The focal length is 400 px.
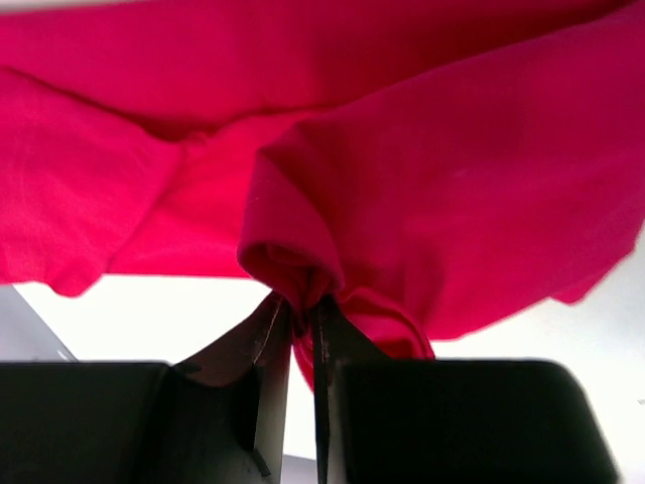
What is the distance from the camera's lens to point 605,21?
0.141 meters

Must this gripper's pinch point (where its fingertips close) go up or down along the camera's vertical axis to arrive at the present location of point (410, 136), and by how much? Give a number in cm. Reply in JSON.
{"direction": "up", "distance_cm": 6.5}

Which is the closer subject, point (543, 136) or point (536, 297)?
point (543, 136)

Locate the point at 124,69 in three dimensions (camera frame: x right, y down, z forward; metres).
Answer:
(-0.097, -0.090, 0.194)

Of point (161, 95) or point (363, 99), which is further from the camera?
point (161, 95)

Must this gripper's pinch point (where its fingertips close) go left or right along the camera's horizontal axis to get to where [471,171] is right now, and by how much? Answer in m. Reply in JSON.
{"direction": "right", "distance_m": 0.074}

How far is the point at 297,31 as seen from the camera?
0.168 metres

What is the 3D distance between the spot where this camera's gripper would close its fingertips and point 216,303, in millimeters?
200

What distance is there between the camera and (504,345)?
0.972 feet

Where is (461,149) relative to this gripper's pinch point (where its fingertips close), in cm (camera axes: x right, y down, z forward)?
(6.7, -6.0, 2.1)

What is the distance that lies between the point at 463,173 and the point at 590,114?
5.3 centimetres

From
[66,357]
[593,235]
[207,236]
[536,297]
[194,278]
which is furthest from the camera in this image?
[66,357]

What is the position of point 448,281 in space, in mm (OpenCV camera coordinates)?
(72, 18, 217)

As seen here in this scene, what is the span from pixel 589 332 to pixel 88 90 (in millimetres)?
345

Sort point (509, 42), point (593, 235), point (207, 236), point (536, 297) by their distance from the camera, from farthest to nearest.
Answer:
point (207, 236) → point (536, 297) → point (593, 235) → point (509, 42)

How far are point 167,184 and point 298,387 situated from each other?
26.0 centimetres

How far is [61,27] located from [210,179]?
0.098 m

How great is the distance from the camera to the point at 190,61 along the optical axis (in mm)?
186

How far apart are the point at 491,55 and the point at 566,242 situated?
0.338 feet

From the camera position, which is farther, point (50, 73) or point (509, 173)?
point (50, 73)

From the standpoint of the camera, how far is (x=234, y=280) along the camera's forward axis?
30.3 centimetres

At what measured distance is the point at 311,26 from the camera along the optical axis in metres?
0.166

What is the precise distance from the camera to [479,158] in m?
0.171

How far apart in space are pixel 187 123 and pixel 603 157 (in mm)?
197

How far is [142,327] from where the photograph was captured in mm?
383

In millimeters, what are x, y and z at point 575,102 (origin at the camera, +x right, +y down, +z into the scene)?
(102, -58, 155)

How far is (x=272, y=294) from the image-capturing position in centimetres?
12.9
